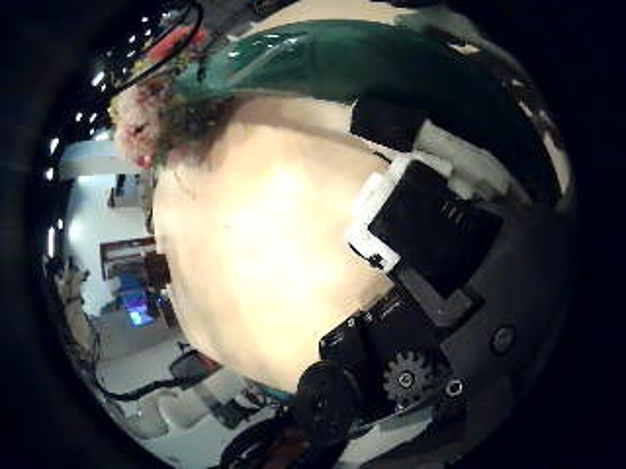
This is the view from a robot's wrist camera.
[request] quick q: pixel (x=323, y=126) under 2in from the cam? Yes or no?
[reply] No
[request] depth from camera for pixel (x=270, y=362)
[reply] I'd say 15.3cm.
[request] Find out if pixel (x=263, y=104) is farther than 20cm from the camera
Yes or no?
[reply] No
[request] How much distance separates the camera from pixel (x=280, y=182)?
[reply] Close to 11.8cm.
